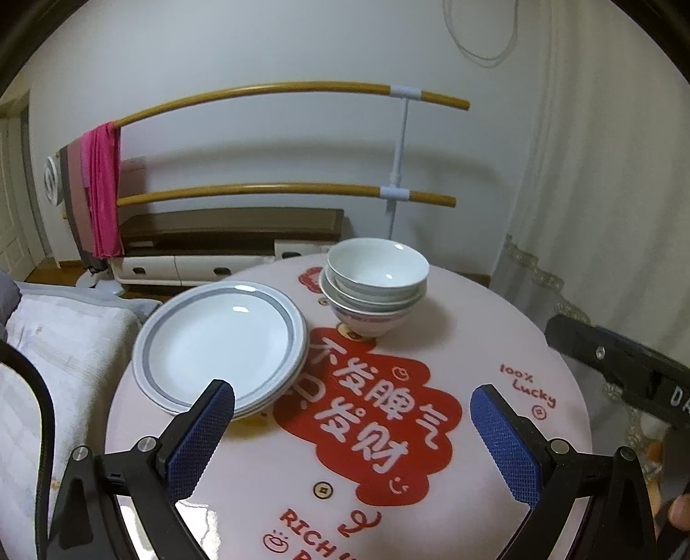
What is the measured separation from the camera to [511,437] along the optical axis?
2.72 inches

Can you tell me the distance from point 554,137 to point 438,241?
95.6 cm

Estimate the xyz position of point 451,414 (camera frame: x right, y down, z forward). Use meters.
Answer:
(0.112, 0.139, 0.255)

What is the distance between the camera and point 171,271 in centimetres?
137.9

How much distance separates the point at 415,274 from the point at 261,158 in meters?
1.37

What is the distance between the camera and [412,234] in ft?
5.43

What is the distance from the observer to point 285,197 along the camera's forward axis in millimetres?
1534

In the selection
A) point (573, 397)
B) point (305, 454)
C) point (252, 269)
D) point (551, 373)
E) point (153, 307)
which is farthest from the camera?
point (153, 307)

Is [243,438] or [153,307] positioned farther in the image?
[153,307]

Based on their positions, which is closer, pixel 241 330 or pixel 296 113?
pixel 241 330

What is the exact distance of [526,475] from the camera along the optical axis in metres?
0.06

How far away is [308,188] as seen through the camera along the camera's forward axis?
1160 mm

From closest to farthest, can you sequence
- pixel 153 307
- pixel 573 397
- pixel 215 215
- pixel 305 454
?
pixel 305 454, pixel 573 397, pixel 153 307, pixel 215 215

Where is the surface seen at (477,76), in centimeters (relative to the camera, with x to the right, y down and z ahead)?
(68.7, -110.7, 109.2)

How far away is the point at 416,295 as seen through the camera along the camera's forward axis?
11.87 inches

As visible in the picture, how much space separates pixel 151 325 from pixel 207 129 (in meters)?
1.47

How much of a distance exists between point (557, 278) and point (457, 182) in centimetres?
76.9

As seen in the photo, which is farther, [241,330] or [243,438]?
[241,330]

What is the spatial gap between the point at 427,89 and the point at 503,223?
930 mm

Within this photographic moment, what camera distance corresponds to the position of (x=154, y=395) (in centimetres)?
20.4

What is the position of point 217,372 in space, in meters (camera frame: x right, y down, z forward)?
(-0.140, 0.098, 0.274)

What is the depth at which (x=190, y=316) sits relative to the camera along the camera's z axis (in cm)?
32.7

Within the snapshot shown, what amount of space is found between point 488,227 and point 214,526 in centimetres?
182.4
